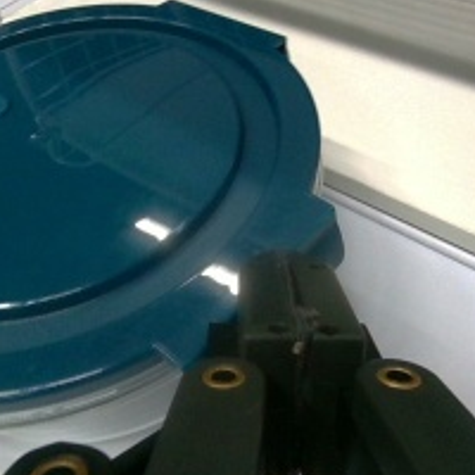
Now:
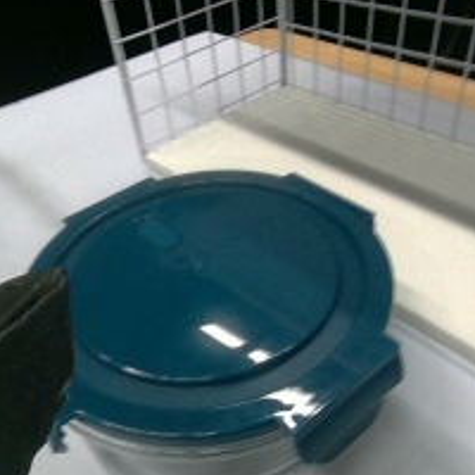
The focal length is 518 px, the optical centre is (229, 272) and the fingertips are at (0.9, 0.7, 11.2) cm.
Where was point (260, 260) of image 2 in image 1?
[129, 117]
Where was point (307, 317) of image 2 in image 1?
[200, 183]
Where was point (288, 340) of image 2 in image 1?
[177, 217]
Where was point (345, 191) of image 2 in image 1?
[252, 22]
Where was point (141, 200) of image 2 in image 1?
out of view
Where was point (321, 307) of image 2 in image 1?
[219, 168]
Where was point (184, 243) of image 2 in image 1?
[18, 109]
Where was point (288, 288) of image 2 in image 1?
[171, 149]
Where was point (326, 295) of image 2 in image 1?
[225, 152]
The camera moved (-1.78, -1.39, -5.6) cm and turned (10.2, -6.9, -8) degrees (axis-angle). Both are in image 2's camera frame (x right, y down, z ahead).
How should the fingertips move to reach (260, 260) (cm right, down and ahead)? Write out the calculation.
Same point in image 1: (129, 117)
Lens distortion: small
Corrected for the turn = (129, 117) rotated by (-10.2, 6.9, 8) degrees = (210, 207)
Disparity in y = 207 - 260 = -53 px
Pixels from centre = 207 - 272 = -65 px
Depth = (focal length × move down - pixels from centre × move ahead) / disparity = (518 × (-1.39) - (-65) × (-5.6)) / (-53) = (-720.02 - 364) / (-53) = -1084.02 / (-53) = 20.5 cm
Right of the camera = (x - centre x) × depth / focal length = (260 - 229) × 20.5 / 518 = 1.2 cm
Down from the camera = (y - centre y) × depth / focal length = (260 - 272) × 20.5 / 518 = -0.5 cm
From the fingertips = (right, down, depth) - fingertips = (1.2, -0.5, 20.5) - (0.9, 0.7, 11.2) = (0.3, -1.2, 9.3) cm
Between the fingers? no
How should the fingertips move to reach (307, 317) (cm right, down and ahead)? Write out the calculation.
Same point in image 1: (200, 183)
Lens distortion: small
Corrected for the turn = (200, 183) rotated by (-10.2, 6.9, 8) degrees = (269, 277)
Disparity in y = 277 - 317 = -40 px
Pixels from centre = 277 - 272 = 5 px
Depth = (focal length × move down - pixels from centre × move ahead) / disparity = (518 × (-1.39) - 5 × (-5.6)) / (-40) = (-720.02 - (-28)) / (-40) = -692.02 / (-40) = 17.3 cm
Right of the camera = (x - centre x) × depth / focal length = (307 - 229) × 17.3 / 518 = 2.6 cm
Down from the camera = (y - centre y) × depth / focal length = (317 - 272) × 17.3 / 518 = 1.5 cm
From the fingertips = (right, down, depth) - fingertips = (2.6, 1.5, 17.3) - (0.9, 0.7, 11.2) = (1.7, 0.8, 6.1) cm
Between the fingers? no
